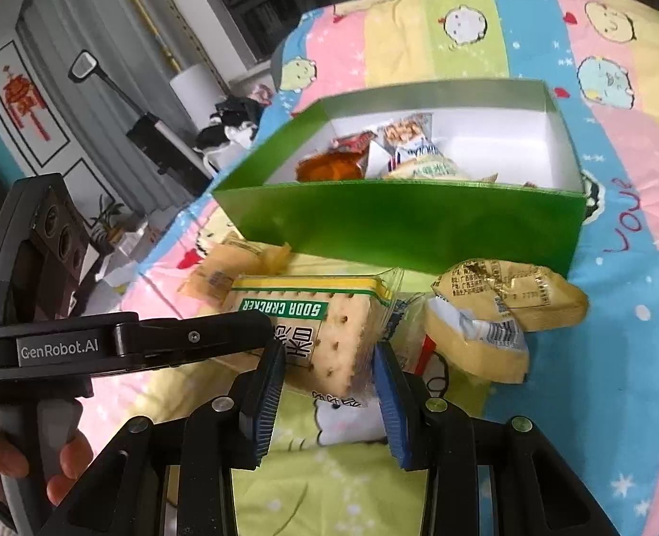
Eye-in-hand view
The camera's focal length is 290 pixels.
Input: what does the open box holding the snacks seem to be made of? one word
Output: cardboard
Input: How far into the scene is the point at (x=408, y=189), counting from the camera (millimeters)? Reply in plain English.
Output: The distance from the camera to the point at (x=408, y=189) is 138 millimetres.
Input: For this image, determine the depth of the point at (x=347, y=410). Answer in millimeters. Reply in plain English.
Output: Along the camera's viewing axis, the point at (x=347, y=410) is 147 millimetres out.
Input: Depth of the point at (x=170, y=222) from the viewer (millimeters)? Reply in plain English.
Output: The estimated depth of the point at (x=170, y=222) from the camera is 1580 millimetres.
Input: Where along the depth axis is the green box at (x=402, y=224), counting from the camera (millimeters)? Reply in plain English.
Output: The camera is separated from the green box at (x=402, y=224) by 160 millimetres.
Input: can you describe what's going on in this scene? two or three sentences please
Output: a black gripper is reaching toward a clear pack of crackers lying on a colorful cartoon-print bedspread. other wrapped snacks are scattered around it, and an open box behind holds a few more. the background shows a grey curtain and some framed pictures on the wall.
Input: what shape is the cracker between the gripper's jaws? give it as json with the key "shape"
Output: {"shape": "rectangular"}
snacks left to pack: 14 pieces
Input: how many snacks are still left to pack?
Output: there are 14 pieces left to pack.
